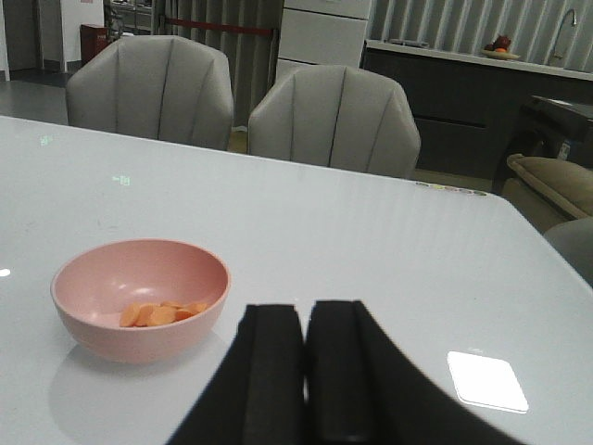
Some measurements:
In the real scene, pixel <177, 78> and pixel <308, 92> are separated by 0.38 m, point to point.
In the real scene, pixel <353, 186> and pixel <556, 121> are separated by 1.18 m, point to point.
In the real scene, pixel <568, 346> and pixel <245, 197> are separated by 0.46 m, point to point.
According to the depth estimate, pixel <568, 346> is 0.46 m from the camera.
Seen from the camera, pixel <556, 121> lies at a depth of 1.64 m.
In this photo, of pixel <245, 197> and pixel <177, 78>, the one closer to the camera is pixel <245, 197>.
